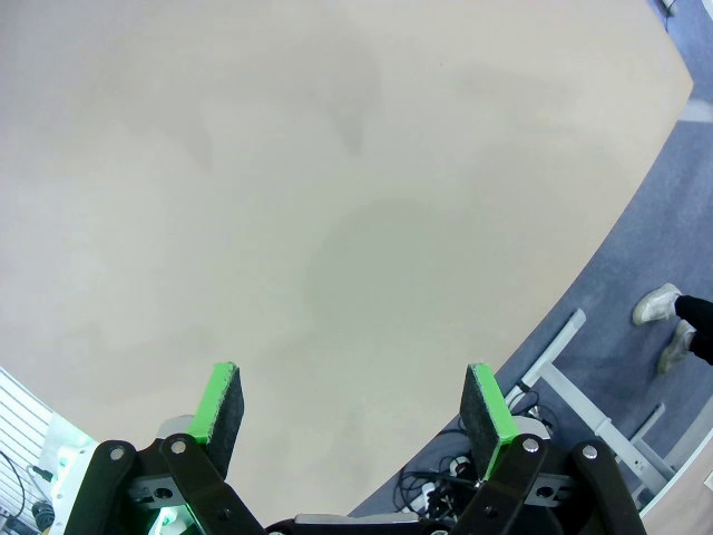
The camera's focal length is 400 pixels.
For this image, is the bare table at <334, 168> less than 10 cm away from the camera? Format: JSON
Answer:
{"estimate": false}
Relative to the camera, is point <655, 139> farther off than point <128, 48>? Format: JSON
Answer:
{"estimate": true}
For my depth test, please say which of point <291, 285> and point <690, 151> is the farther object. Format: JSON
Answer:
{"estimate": "point <690, 151>"}
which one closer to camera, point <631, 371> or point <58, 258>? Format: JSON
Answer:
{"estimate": "point <58, 258>"}
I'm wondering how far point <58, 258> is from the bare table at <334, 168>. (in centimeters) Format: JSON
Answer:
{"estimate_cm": 20.9}
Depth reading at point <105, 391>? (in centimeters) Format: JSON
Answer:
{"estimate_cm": 27.0}
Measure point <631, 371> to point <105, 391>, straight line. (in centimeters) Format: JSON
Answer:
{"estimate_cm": 192.4}
